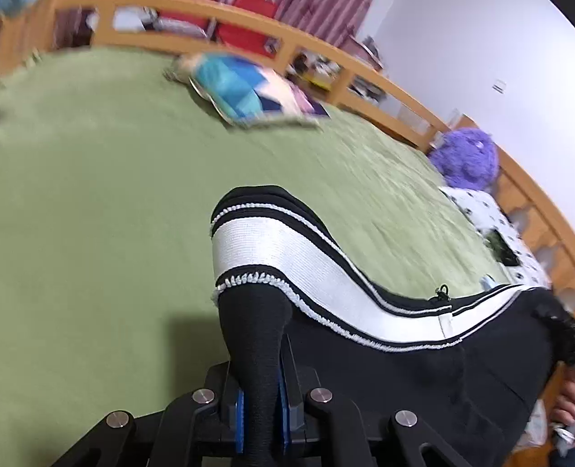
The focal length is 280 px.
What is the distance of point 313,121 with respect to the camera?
0.717 metres

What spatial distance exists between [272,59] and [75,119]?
0.758 metres

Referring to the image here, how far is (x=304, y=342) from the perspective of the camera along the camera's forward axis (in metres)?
0.147

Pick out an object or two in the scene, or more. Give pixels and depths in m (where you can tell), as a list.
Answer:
- colourful folded blanket (254, 92): 0.527 m
- green bedspread (59, 227): 0.204 m
- pants (399, 363)
- wooden rail (218, 10)

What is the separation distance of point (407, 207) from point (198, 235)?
550mm

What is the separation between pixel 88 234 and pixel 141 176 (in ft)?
0.379

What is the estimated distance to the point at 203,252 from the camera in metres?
0.265

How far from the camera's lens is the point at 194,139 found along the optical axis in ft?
1.391

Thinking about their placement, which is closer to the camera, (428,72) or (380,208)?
(380,208)

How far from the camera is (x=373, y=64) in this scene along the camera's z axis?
1895 mm

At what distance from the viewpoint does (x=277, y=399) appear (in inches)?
2.91

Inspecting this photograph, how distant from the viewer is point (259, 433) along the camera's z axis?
0.065 m

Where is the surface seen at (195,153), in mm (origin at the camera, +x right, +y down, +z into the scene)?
(-135, -125, 395)

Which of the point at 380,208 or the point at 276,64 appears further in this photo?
the point at 276,64

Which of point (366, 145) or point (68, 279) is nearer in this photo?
point (68, 279)

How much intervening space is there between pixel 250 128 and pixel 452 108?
5.268 ft

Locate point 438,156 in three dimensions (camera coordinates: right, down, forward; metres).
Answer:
(0.836, -0.443, 1.338)

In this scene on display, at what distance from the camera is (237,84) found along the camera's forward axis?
52.0 cm
